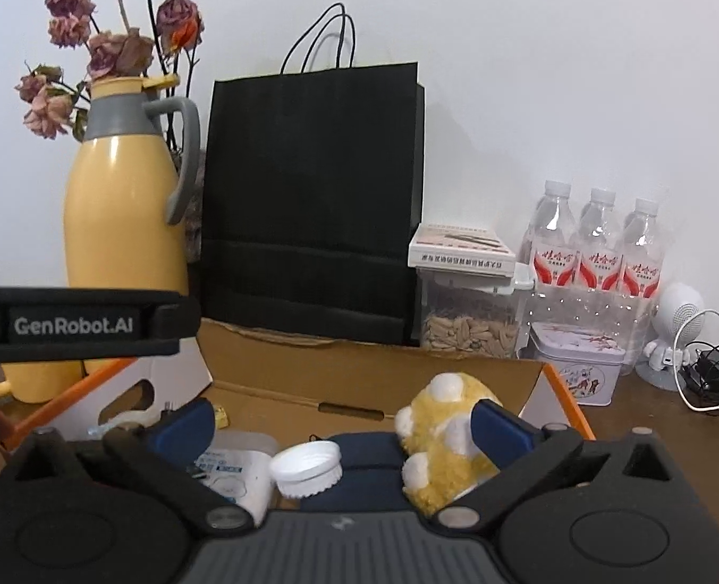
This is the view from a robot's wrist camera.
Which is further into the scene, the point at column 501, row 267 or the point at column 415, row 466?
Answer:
The point at column 501, row 267
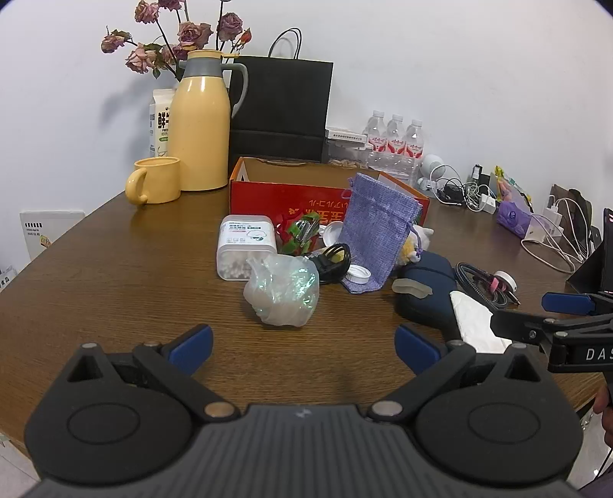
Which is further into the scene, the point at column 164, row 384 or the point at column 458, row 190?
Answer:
The point at column 458, row 190
